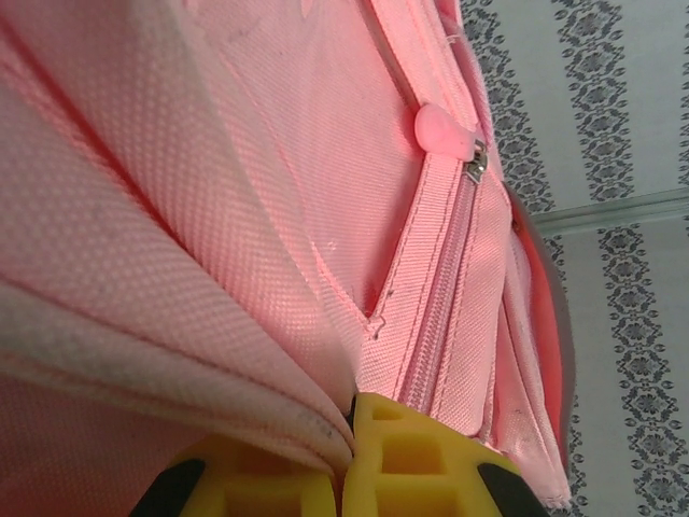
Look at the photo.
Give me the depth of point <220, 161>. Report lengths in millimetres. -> 60
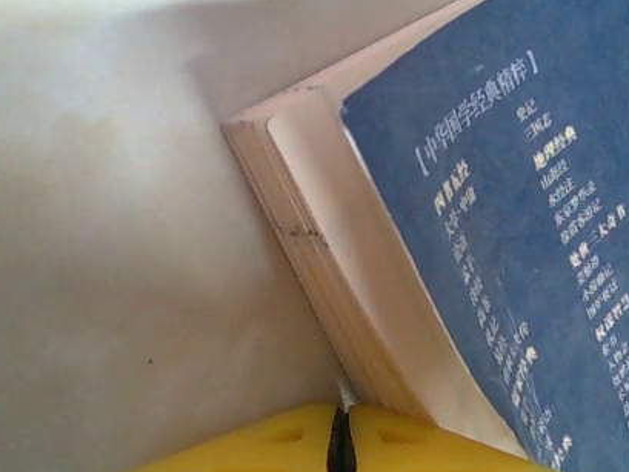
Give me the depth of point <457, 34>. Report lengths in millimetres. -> 76
